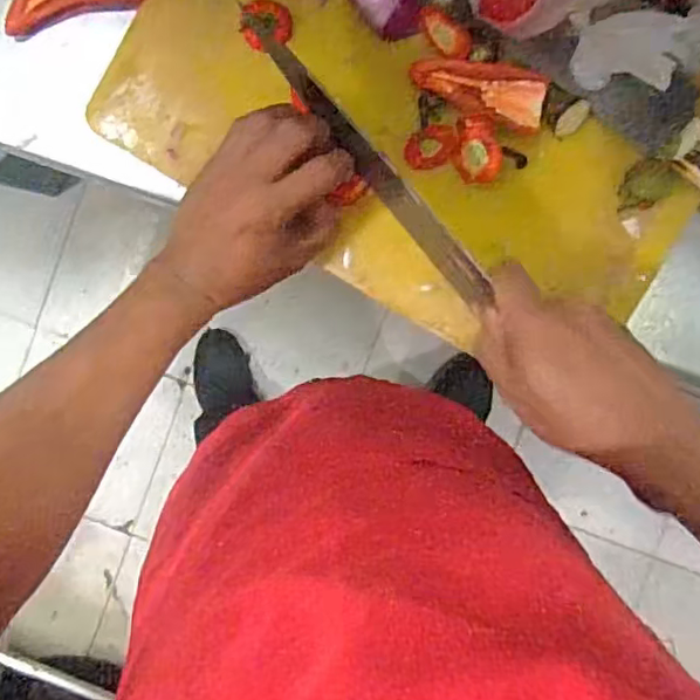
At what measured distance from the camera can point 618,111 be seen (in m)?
0.413

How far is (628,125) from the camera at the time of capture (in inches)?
16.30

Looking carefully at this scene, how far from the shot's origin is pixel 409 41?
409mm

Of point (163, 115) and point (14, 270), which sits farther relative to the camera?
point (14, 270)

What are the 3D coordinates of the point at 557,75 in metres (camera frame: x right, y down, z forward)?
(0.121, -0.161, 0.409)

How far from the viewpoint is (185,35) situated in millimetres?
408

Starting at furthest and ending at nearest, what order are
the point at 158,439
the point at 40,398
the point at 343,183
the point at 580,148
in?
the point at 158,439
the point at 580,148
the point at 343,183
the point at 40,398

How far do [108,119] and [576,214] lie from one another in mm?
294

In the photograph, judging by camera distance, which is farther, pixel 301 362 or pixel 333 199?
pixel 301 362

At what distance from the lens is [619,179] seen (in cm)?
42.6

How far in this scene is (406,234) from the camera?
0.421 m

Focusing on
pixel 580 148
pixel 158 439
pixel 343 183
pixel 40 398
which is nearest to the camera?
pixel 40 398

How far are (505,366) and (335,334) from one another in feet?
2.787

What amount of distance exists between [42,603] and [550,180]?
3.833 ft

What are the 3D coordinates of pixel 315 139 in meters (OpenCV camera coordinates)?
(-0.019, -0.115, 0.371)

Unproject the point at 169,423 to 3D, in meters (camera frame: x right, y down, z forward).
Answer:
(-0.320, 0.128, 1.215)

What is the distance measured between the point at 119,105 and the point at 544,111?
0.843 feet

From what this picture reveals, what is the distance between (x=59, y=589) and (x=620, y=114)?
118.6 cm

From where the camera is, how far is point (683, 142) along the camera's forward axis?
1.357 feet

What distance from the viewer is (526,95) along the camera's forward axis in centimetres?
40.9

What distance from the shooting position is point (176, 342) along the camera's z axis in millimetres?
384

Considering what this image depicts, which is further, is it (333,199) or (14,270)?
(14,270)

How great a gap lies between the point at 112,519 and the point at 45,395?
0.962 metres
